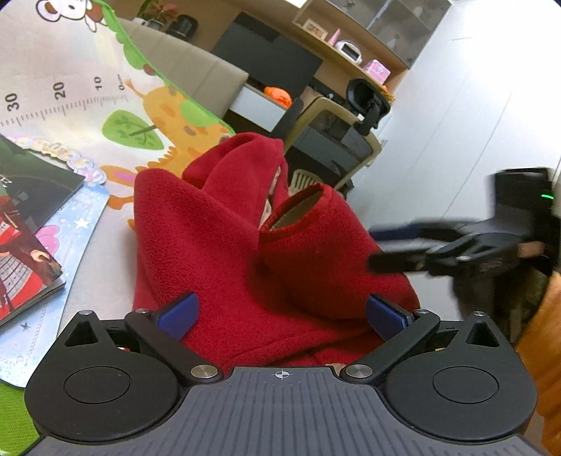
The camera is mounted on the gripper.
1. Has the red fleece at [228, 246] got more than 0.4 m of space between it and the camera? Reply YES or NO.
NO
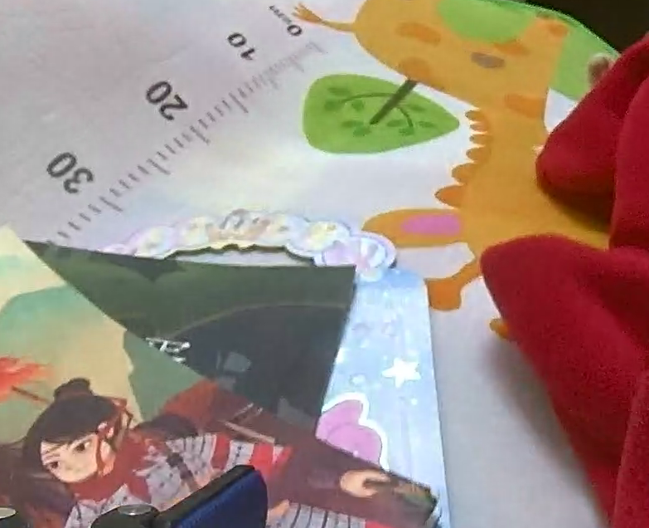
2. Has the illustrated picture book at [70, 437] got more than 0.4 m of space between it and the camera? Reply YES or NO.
NO
